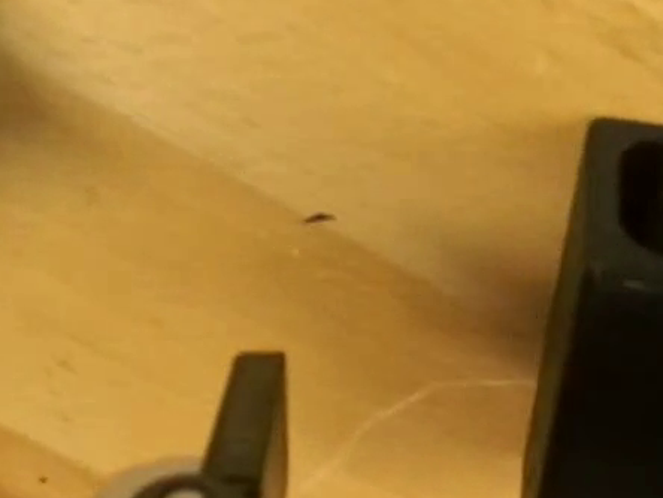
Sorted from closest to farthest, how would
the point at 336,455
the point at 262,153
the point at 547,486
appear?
the point at 547,486 < the point at 262,153 < the point at 336,455

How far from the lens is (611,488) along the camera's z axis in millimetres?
171

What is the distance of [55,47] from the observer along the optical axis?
7.57 inches

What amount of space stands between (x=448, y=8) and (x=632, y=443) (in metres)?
0.073

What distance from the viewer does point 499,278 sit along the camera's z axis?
7.98 inches

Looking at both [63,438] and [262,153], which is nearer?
[262,153]

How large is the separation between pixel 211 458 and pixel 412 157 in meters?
0.081

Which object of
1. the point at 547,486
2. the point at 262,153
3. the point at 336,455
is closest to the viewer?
the point at 547,486

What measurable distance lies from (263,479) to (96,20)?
94 mm

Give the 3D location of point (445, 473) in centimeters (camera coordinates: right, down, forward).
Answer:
(2.5, 4.9, 23.7)

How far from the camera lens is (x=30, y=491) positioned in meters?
0.268

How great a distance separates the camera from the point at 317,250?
0.681ft

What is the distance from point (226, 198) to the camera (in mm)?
205

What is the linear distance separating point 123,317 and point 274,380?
0.292 ft

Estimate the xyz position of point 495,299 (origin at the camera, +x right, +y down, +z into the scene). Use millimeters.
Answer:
(31, 10, 206)

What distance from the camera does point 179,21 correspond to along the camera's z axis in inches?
7.26

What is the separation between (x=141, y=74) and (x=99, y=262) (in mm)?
46

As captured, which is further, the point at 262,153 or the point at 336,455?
the point at 336,455

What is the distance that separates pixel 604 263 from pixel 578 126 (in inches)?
1.52

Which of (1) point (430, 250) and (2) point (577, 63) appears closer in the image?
(2) point (577, 63)

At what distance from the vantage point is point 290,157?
0.196 meters

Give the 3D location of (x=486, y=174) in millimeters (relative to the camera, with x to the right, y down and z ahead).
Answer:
(27, -13, 190)

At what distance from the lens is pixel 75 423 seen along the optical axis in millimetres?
251
